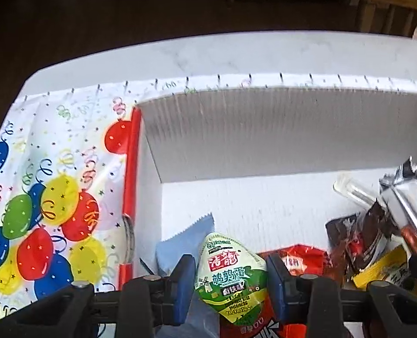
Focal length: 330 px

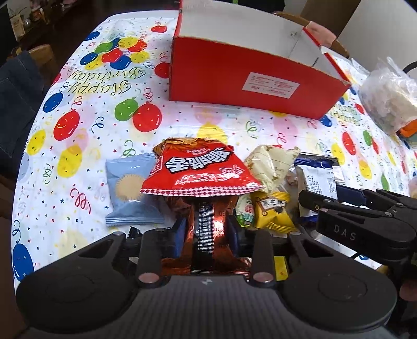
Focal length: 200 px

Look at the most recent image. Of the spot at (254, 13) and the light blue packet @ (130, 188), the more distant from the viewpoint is the spot at (254, 13).
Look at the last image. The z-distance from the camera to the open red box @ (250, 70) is 0.221 meters.
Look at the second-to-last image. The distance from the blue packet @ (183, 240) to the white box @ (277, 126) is 0.115 meters.
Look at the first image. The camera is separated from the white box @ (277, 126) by 0.254 meters.
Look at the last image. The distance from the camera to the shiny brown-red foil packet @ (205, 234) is 0.138 meters.
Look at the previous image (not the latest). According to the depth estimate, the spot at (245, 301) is 0.140 meters from the camera.
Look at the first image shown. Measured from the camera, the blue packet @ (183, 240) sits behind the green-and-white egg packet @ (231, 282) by 0.085 meters.
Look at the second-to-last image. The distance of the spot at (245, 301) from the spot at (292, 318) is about 0.043 meters.
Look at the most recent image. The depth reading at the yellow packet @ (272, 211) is 0.206 meters.
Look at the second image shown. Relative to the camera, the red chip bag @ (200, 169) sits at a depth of 0.160 meters.
